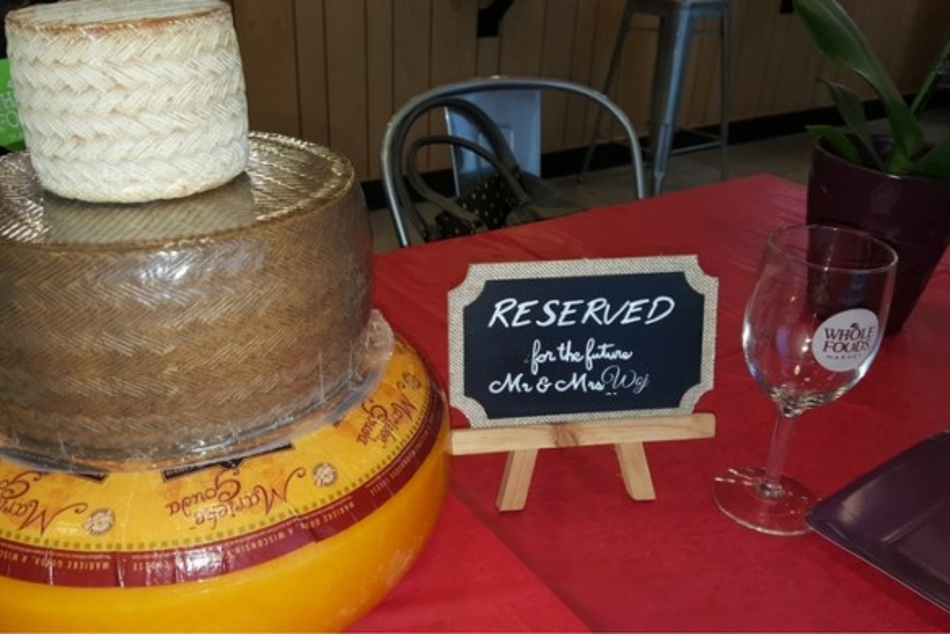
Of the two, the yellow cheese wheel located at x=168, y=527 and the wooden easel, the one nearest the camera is the yellow cheese wheel.
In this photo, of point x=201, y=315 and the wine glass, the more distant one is the wine glass.
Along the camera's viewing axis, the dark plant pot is 968 millimeters out.
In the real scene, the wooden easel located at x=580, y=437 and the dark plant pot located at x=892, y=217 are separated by 372 millimeters, point to point.
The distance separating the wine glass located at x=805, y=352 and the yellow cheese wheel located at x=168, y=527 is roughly 446 millimeters.
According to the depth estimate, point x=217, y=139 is 657 millimeters from the camera.
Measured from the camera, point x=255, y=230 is 624 millimeters away.
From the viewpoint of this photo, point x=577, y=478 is 841 millimeters away.
